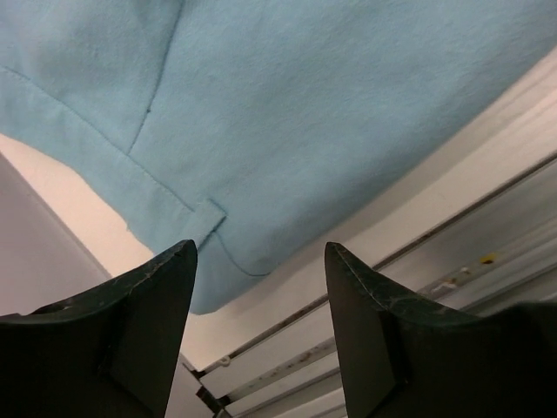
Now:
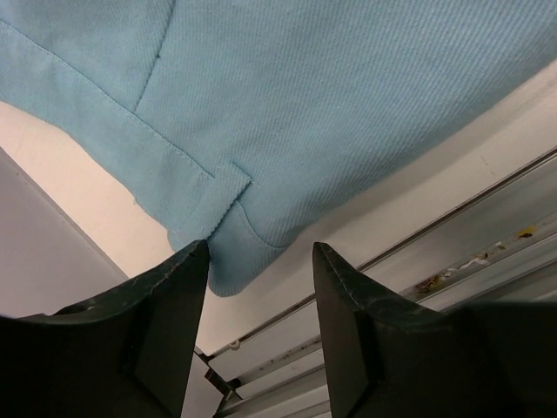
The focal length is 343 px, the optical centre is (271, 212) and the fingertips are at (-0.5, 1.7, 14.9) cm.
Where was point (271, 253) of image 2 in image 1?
[246, 280]
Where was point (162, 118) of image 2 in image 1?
[151, 161]
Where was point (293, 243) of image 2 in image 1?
[272, 273]
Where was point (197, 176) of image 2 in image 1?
[180, 210]
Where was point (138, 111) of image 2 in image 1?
[132, 153]
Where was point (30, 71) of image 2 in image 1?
[43, 117]
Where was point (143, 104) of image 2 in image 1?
[135, 148]
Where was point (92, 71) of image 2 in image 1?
[95, 120]
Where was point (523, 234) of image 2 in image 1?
[486, 261]
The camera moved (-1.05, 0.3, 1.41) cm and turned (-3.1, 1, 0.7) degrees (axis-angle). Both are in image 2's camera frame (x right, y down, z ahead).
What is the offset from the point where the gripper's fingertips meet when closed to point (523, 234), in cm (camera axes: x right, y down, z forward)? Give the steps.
In image 1: (486, 261)
Lens distortion: small
With the camera's turn undone = (486, 261) rotated by (3.1, -1, -0.7) degrees = (477, 239)
Parallax in x = 477 - 523 = -46 px
Pixels from centre = 477 - 271 = 206 px
Depth = (focal length · move right - pixels from centre · move ahead) / parallax = (343 · (-1.05) - 206 · 1.41) / (-46) = (-360.15 - 290.46) / (-46) = -650.61 / (-46) = 14.1 cm
Right of the camera = (x - centre x) · depth / focal length = (523 - 271) · 14.1 / 343 = 10.4 cm
Down from the camera = (y - centre y) · depth / focal length = (234 - 212) · 14.1 / 343 = 0.9 cm
Offset = (right, down, depth) - fingertips = (10.4, 0.9, 14.1) - (-0.5, 1.7, 14.9) = (10.9, -0.8, -0.8) cm
Would closing now pinch that exact spot? no
